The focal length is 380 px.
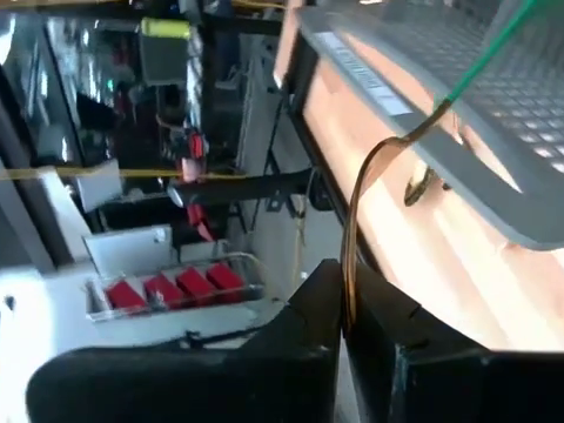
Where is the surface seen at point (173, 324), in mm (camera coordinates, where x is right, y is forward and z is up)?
(-1128, 4025, -1186)

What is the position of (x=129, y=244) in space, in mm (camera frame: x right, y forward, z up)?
(-1668, 4285, -371)

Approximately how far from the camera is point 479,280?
38.8cm

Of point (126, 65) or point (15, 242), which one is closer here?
point (126, 65)

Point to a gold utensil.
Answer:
[350, 232]

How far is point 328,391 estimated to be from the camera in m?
0.04

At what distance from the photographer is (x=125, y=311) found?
410.9cm

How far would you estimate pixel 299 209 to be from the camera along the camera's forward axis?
306.1cm

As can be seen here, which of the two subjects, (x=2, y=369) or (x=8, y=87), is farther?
(x=2, y=369)

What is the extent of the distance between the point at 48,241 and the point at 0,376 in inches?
52.89

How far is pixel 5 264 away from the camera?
417.1 cm

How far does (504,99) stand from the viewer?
0.736 feet

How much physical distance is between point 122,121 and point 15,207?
132.6 centimetres

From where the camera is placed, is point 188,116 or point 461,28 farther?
point 188,116

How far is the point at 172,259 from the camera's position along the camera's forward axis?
461.0 cm

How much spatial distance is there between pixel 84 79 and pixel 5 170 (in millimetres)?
1096

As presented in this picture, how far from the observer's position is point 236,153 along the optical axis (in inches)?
171.47

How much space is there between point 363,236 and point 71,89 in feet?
12.38
